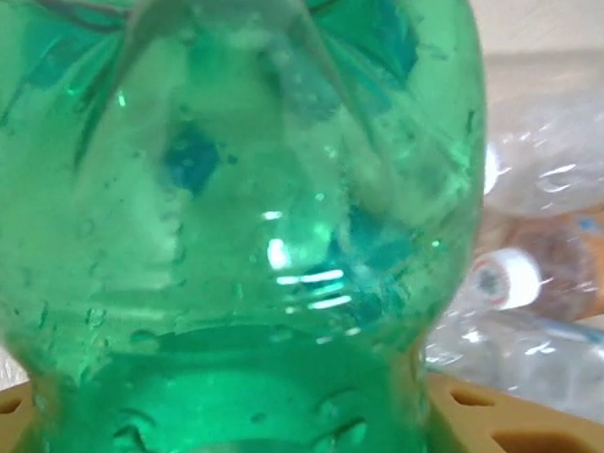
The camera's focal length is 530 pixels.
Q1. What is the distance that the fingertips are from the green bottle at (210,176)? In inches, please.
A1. 1.9 inches

